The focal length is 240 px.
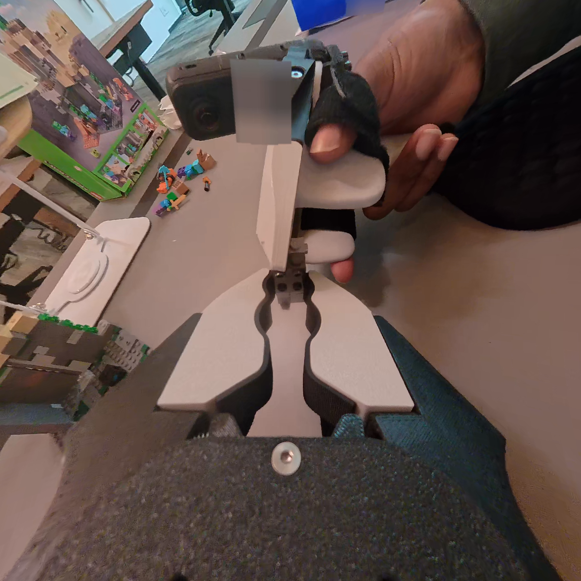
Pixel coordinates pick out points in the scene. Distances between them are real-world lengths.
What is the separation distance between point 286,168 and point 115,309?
0.33m

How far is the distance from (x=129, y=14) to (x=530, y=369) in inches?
96.57

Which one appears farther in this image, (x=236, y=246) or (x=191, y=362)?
(x=236, y=246)

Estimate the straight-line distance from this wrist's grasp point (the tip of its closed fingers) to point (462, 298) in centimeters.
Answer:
12.4

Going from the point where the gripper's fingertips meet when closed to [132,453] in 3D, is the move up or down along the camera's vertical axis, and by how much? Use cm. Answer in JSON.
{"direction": "down", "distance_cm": 4.4}

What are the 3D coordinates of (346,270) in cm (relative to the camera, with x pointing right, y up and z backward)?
(3.8, 1.4, -16.6)

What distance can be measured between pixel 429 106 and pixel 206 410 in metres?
0.21

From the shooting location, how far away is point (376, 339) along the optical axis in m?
0.08

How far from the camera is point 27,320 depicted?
0.23 metres

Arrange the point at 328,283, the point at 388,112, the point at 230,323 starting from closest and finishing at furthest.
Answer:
the point at 230,323 < the point at 328,283 < the point at 388,112

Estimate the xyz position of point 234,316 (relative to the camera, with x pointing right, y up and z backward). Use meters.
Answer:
(-0.021, -0.010, -0.092)

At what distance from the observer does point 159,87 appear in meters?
1.89

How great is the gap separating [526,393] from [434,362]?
0.148 feet

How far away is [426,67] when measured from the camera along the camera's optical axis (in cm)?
13.7

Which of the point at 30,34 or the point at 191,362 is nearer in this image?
the point at 191,362

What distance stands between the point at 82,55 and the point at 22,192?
126.4 cm

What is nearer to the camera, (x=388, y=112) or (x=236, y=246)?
(x=388, y=112)

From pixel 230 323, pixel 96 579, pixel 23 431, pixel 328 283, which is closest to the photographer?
pixel 96 579

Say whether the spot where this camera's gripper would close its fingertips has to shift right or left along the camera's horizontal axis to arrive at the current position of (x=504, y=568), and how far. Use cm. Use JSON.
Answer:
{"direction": "right", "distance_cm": 3.4}

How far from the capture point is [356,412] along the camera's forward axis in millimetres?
63

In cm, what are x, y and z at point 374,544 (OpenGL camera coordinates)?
(1.3, -4.1, -3.9)

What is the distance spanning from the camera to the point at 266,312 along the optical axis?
0.10m

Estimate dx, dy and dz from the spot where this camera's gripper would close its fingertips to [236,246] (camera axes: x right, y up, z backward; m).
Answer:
(-0.061, 0.042, -0.139)

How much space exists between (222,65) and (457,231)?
0.673ft

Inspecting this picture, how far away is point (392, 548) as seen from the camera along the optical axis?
39 millimetres

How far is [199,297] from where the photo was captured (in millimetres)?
270

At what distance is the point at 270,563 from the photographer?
0.121 ft
